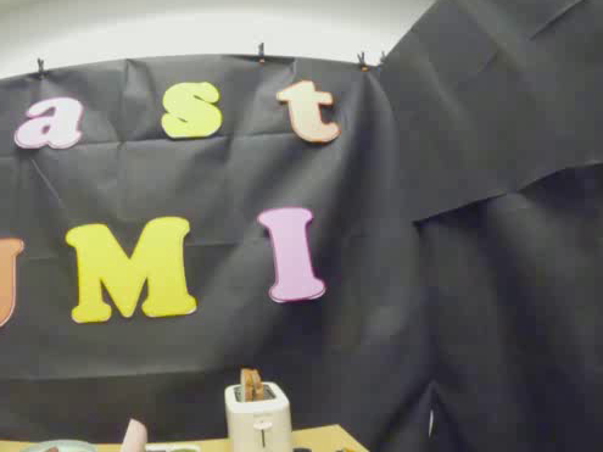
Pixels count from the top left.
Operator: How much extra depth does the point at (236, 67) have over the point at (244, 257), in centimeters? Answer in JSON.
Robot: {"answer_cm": 18}
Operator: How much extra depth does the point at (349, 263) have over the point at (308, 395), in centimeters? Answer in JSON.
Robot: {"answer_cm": 16}
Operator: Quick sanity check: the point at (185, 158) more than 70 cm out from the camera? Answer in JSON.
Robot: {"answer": true}
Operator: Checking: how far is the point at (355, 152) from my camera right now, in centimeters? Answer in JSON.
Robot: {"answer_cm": 126}
